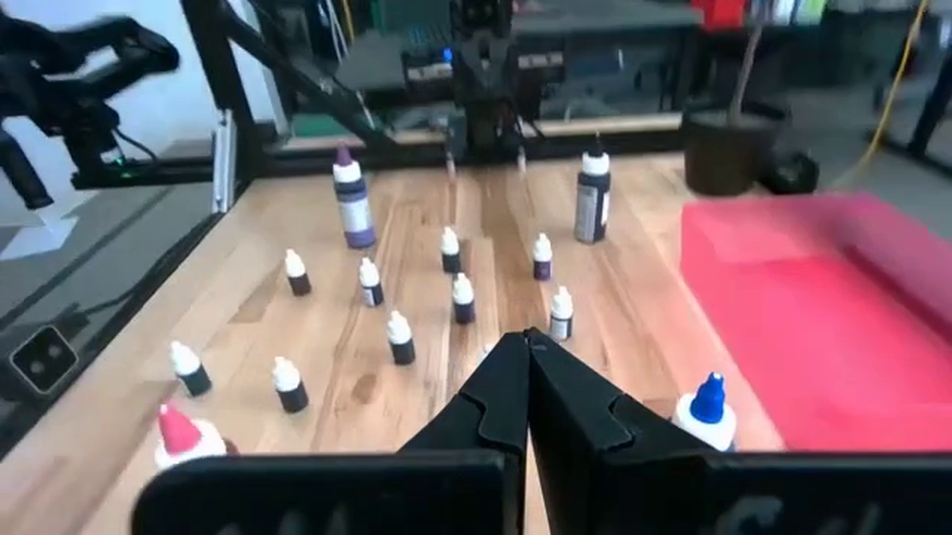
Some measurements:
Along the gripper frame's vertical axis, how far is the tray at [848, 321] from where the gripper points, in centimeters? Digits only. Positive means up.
-13
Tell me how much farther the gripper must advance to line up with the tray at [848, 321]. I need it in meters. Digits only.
0.27
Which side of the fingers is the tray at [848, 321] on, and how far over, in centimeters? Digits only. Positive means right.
30
